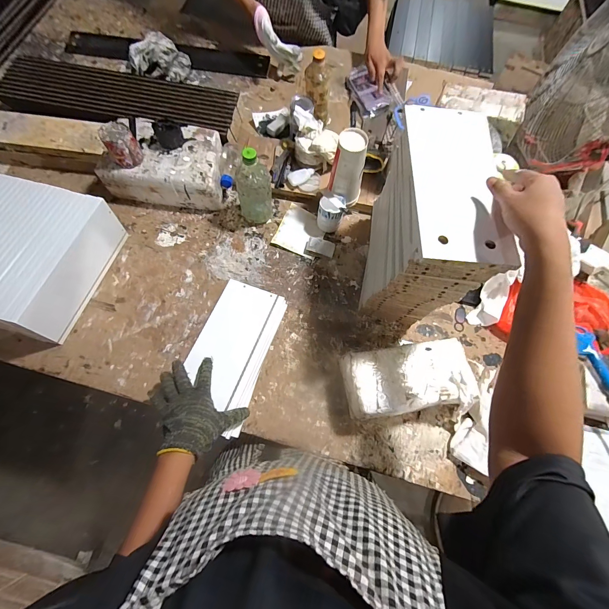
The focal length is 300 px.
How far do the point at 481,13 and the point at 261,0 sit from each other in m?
1.367

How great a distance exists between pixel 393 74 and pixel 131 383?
1001mm

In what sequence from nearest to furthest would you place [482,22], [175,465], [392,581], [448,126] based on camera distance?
[392,581]
[175,465]
[448,126]
[482,22]

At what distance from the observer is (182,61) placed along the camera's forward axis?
0.850 meters

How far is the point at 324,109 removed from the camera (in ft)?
2.689

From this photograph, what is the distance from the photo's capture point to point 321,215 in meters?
0.730

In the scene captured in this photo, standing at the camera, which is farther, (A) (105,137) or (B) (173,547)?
(A) (105,137)

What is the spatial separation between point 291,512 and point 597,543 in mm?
236

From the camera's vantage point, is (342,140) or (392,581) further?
(342,140)

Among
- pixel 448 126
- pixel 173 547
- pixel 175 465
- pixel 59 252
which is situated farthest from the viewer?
pixel 59 252

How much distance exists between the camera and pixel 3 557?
2.908ft

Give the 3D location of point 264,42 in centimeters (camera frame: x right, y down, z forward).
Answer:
(-10.8, -70.9, 82.0)

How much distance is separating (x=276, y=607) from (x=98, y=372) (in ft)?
1.814

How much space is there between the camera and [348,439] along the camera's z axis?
582mm

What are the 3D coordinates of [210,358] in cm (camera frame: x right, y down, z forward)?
(-17.8, 10.4, 57.6)

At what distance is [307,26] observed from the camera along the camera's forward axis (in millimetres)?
871

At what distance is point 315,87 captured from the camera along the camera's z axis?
750mm

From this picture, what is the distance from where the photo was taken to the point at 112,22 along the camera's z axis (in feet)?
2.931

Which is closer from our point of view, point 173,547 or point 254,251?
point 173,547

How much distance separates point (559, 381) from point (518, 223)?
17.7 cm

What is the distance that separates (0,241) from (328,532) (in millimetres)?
680

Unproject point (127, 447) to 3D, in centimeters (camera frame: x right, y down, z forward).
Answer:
(-68.0, 54.7, 116.1)

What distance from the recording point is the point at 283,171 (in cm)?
78.2
